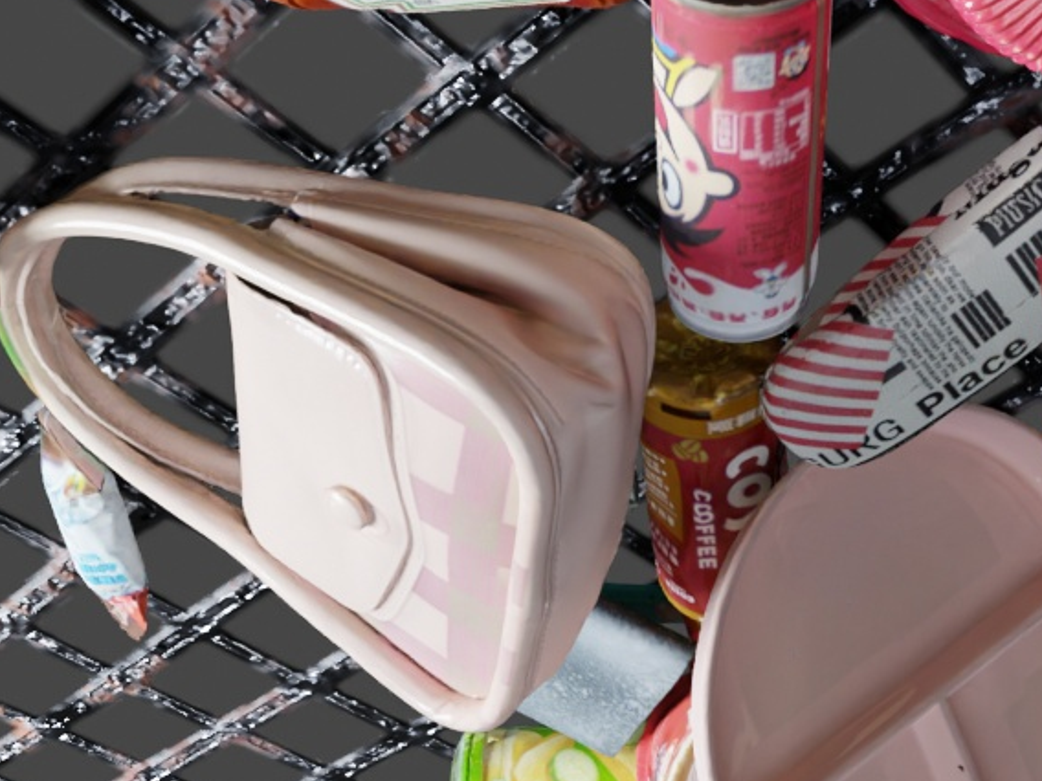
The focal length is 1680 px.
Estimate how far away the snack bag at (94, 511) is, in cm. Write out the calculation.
Edge pixels: (54, 419), (134, 639)
True span ≈ 9.5 cm
Span in the image = √((134 − 54)² + (639 − 419)²) = 234 px
Distance from the camera = focal length × true span ÷ span in the image = 1680 × 9.5 ÷ 234 = 68.2 cm
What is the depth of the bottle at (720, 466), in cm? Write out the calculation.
Edge pixels: (693, 331), (693, 629)
True span ≈ 11.7 cm
Span in the image = 629 − 331 = 298 px
Distance from the camera = focal length × true span ÷ span in the image = 1680 × 11.7 ÷ 298 = 66.0 cm
